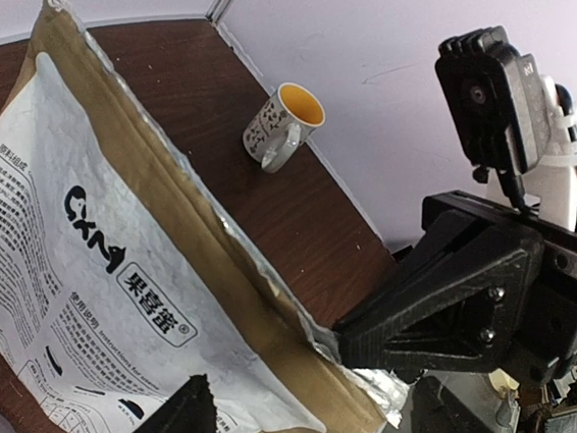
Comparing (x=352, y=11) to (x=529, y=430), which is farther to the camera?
(x=529, y=430)

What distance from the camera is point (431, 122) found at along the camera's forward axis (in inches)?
22.41

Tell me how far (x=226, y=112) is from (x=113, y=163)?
0.49 metres

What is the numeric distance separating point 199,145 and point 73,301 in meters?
0.41

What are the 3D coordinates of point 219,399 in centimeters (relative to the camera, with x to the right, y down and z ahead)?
(-3.5, 8.9, 14.9)

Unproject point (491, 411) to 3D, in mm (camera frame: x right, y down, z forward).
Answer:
(467, 457, 614)

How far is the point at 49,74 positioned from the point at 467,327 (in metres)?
0.23

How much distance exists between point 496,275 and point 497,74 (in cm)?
7.2

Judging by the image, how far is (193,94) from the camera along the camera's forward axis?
1.831 feet

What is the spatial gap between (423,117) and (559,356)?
1.776ft

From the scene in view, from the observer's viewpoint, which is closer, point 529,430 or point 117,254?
point 117,254

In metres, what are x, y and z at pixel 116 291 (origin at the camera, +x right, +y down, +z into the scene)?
(-0.076, 0.033, 0.136)

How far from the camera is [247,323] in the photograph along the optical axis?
12.8 centimetres

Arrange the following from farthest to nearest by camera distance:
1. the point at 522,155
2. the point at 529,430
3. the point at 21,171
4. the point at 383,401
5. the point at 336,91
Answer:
the point at 529,430 → the point at 336,91 → the point at 21,171 → the point at 383,401 → the point at 522,155

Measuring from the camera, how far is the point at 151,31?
1.873ft

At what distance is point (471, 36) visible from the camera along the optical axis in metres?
0.10

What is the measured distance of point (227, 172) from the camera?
523mm

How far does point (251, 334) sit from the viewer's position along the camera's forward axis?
0.423ft

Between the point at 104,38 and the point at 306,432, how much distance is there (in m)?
0.64

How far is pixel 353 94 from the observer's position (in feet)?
2.07

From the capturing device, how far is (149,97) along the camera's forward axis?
0.50 meters

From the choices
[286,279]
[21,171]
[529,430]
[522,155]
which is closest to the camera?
[522,155]

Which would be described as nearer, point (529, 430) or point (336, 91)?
point (336, 91)
